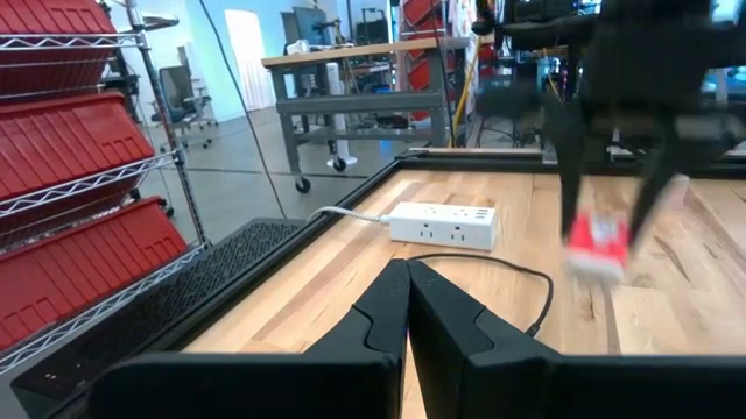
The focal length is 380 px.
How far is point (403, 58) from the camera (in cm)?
228.0
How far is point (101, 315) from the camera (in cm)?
102.7
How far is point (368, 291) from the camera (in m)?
0.082
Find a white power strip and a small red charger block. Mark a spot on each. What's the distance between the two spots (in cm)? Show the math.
White power strip: at (455, 226), depth ≈ 46.0 cm
Small red charger block: at (599, 234), depth ≈ 23.3 cm
Difference in the image plane ≈ 4.2 cm
Depth difference = 46.0 - 23.3 = 22.7 cm
Distance = √(difference in the image plane² + depth difference²) = √(4.2² + 22.7²) = 23.1 cm
